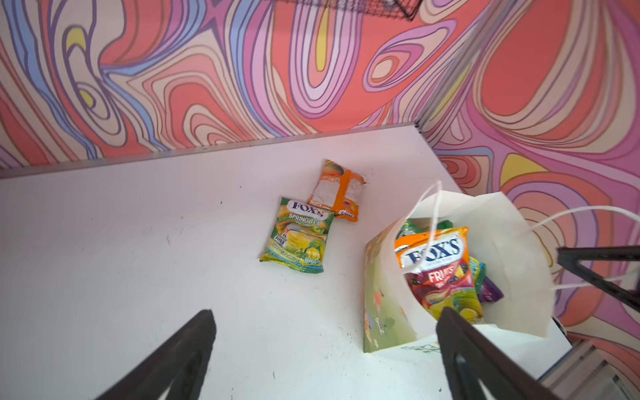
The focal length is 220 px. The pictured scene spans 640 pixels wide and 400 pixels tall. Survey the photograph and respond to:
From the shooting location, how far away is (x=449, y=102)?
0.765 metres

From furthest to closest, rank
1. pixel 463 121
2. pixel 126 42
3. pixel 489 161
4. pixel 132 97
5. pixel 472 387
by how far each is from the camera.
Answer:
pixel 463 121 → pixel 489 161 → pixel 132 97 → pixel 126 42 → pixel 472 387

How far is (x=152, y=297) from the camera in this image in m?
0.401

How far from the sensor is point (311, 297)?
457mm

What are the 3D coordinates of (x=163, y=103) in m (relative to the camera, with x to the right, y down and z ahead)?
(-0.349, -0.190, 0.491)

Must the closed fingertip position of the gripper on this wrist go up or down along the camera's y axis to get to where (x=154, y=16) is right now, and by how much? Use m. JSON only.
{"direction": "up", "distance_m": 0.337}

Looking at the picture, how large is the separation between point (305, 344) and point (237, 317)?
0.133m

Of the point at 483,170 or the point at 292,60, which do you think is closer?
the point at 292,60

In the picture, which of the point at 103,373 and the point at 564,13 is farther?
the point at 564,13

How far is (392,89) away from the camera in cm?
71.1

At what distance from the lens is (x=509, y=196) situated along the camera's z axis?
647 mm

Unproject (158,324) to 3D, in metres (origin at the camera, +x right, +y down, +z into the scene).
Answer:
(-0.281, 0.206, 0.384)

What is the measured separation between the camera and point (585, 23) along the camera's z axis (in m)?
0.462

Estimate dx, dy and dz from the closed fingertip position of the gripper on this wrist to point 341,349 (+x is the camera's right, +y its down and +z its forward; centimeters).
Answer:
(3.7, 21.8, 32.8)

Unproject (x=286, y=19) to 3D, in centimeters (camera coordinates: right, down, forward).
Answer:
(-7.2, -33.9, 45.8)

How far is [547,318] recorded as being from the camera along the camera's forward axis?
256mm

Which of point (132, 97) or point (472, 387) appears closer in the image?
point (472, 387)

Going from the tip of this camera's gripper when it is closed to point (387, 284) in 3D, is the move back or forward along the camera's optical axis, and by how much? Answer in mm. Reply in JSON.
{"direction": "forward", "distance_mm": 200}

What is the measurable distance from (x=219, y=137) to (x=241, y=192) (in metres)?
0.173

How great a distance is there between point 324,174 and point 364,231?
174mm

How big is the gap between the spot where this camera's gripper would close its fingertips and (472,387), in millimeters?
57

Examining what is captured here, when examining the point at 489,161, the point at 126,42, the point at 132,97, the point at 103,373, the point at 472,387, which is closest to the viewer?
the point at 472,387

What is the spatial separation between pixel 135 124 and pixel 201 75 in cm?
18.7

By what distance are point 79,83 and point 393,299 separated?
637mm

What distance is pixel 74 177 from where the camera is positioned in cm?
47.9

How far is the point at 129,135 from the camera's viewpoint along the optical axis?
0.514 m

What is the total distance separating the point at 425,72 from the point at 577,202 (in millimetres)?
500
